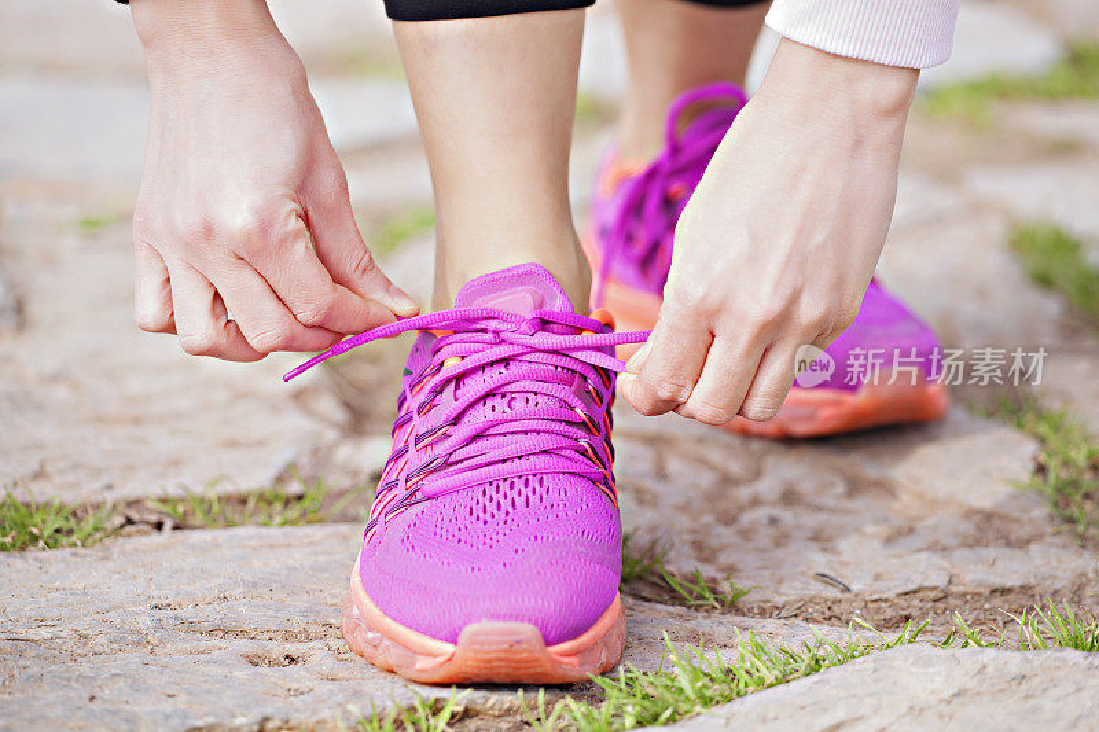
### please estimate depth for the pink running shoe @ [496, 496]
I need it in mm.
566 millimetres.

